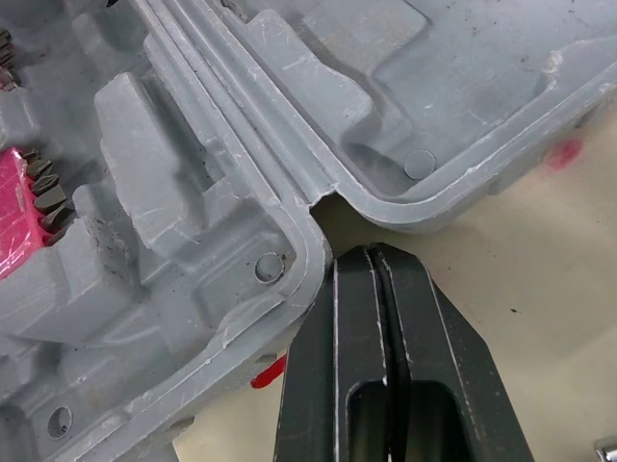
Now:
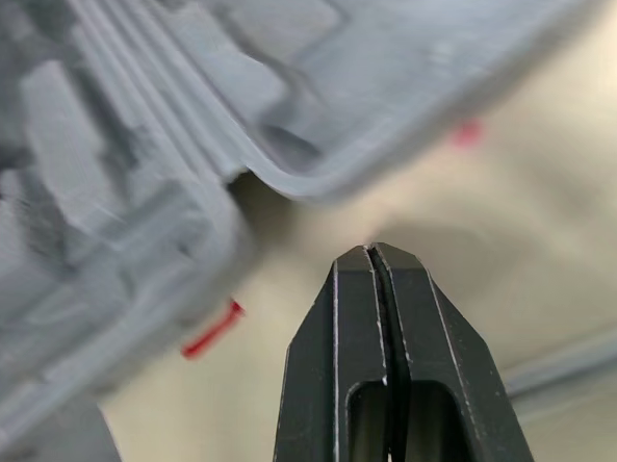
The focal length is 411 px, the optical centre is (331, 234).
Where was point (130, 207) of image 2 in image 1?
[206, 228]
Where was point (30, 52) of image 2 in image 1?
[101, 64]
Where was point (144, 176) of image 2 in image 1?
[219, 195]
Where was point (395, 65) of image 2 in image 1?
[490, 75]
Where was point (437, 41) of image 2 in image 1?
[537, 48]
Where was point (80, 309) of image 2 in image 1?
[155, 332]
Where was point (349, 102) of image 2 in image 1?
[438, 117]
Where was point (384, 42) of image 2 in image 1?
[475, 49]
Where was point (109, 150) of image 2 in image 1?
[184, 168]
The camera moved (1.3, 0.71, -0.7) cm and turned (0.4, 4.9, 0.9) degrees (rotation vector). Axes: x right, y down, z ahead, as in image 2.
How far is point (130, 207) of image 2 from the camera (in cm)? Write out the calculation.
Match in image 1: (206, 228)
Lens distortion: small
Corrected for the turn = (206, 228) rotated by (-0.4, -4.9, -0.9) degrees = (166, 233)
Disparity in x = 166 − 130 = 36 px
Pixels from centre = 166 − 331 = -165 px
Depth = (focal length × move right − pixels from centre × move ahead) / disparity = (411 × 1.3 − (-165) × (-0.7)) / 36 = (534.3 − 115.5) / 36 = 418.8 / 36 = 11.6 cm
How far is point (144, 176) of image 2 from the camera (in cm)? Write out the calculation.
Match in image 1: (219, 195)
Lens distortion: small
Corrected for the turn = (219, 195) rotated by (-0.4, -4.9, -0.9) degrees = (180, 199)
Disparity in x = 180 − 144 = 36 px
Pixels from centre = 180 − 331 = -151 px
Depth = (focal length × move right − pixels from centre × move ahead) / disparity = (411 × 1.3 − (-151) × (-0.7)) / 36 = (534.3 − 105.7) / 36 = 428.6 / 36 = 11.9 cm
